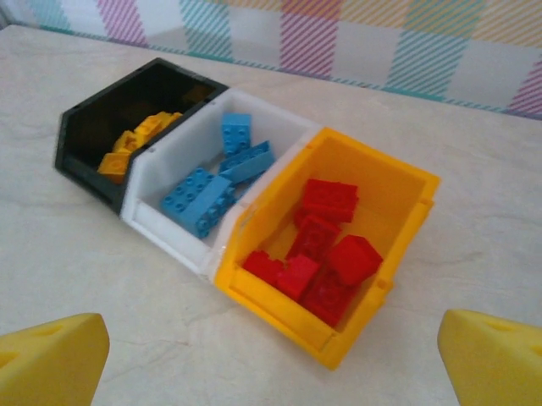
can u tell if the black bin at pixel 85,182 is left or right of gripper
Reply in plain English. Left, that's it.
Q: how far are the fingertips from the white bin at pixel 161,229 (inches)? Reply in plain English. The white bin at pixel 161,229 is 9.3 inches away.
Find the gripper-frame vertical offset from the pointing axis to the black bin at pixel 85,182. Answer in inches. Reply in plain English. Move 2.5 inches down.
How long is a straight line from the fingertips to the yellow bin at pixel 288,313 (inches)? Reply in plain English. It measures 6.7 inches.
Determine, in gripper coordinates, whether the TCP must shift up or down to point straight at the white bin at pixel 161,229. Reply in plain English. You'd move down.
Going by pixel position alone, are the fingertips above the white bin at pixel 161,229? No.
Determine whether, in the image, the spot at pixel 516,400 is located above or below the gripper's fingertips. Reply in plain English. In the image, the spot at pixel 516,400 is below the gripper's fingertips.
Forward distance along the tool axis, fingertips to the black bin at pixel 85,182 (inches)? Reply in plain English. 10.3 inches along the approach axis.
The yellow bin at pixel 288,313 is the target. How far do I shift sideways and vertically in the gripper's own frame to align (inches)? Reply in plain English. Move 0.6 inches right and 4.5 inches down.
